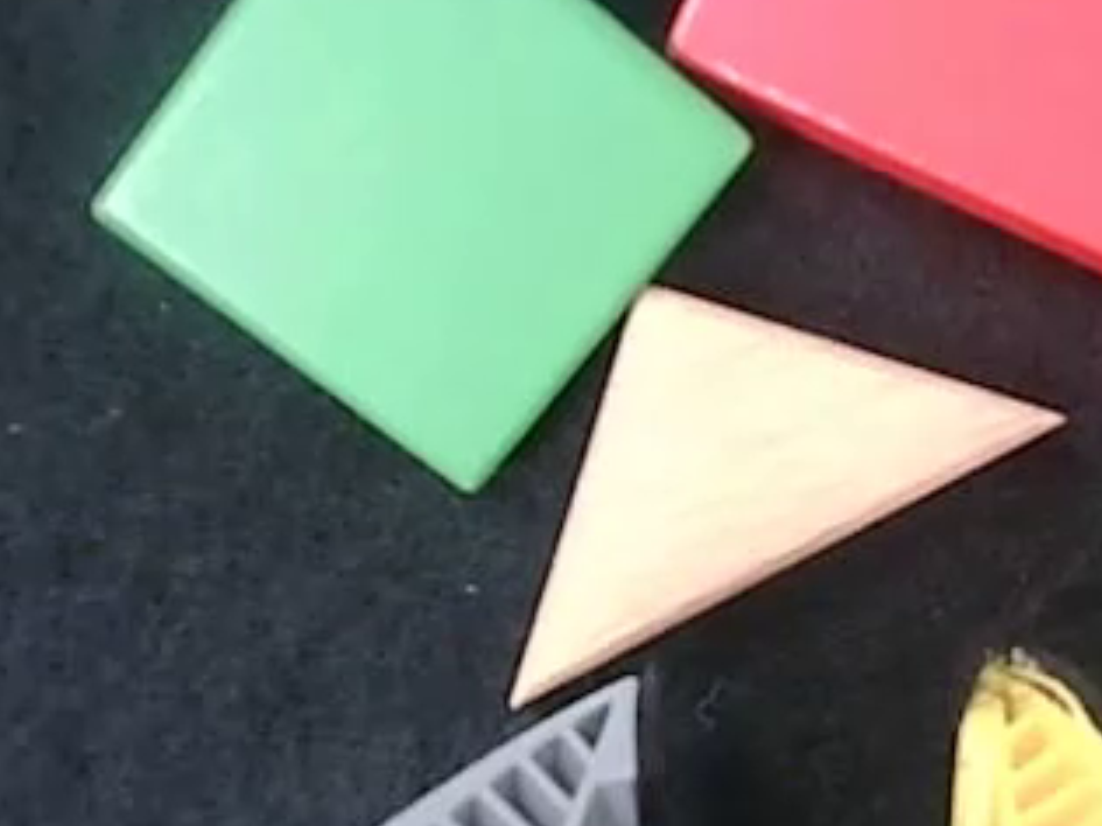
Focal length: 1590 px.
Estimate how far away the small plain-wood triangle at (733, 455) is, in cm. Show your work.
Actual span ≈ 2.4 cm
Endpoints: (648, 292), (790, 565)
Span in the image = √((790 - 648)² + (565 - 292)²) = 308 px
Distance from the camera = focal length × actual span / span in the image = 1590 × 2.4 / 308 = 12.4 cm
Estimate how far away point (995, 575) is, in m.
0.132
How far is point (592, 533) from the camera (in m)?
0.124
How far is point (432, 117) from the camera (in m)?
0.118
